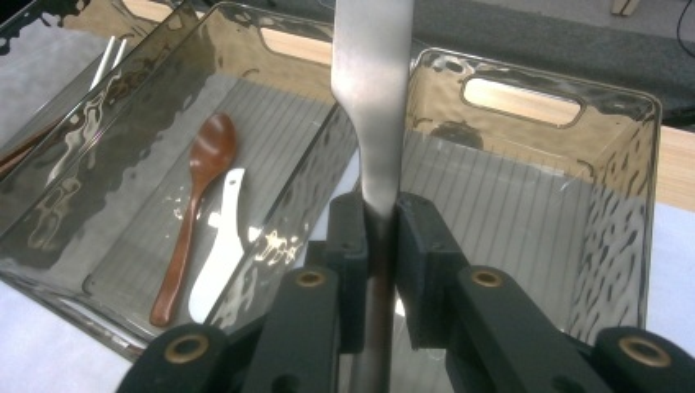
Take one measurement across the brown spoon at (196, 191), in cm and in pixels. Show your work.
Real span ≈ 17.3 cm
Edge pixels: (149, 316), (227, 114)
Span in pixels = √((227 − 149)² + (316 − 114)²) = 217 px
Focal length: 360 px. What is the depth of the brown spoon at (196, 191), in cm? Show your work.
Distance from the camera = focal length × real span ÷ span in pixels = 360 × 17.3 ÷ 217 = 28.7 cm
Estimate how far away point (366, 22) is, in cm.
7.6
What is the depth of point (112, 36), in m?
0.401
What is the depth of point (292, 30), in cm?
30.0
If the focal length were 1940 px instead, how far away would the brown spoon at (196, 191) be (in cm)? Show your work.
Distance from the camera = focal length × real span ÷ span in pixels = 1940 × 17.3 ÷ 217 = 154.7 cm
